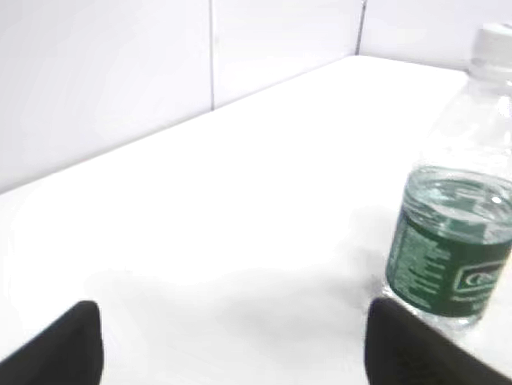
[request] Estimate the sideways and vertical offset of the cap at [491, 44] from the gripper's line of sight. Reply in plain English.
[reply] 12.0 cm to the right and 7.0 cm up to line up with the cap at [491, 44].
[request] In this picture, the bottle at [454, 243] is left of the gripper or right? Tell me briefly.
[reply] Right.
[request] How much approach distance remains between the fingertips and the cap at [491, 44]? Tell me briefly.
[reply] 12.0 cm forward.
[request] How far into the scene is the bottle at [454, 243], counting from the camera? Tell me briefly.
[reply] About 22.6 cm from the camera.
